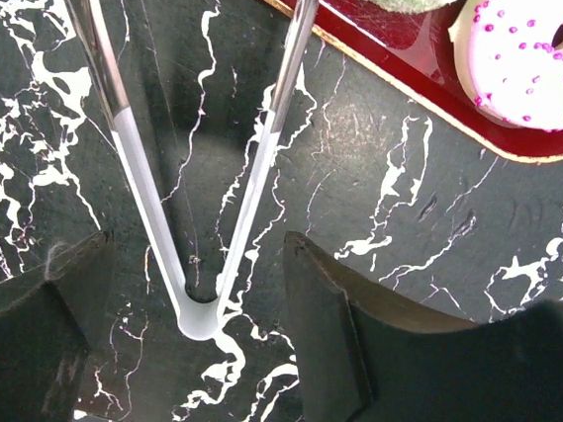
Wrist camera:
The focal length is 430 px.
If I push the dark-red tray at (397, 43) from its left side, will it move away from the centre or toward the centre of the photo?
away from the centre
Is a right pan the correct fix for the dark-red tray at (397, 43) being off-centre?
yes
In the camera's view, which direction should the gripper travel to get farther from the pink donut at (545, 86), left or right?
left
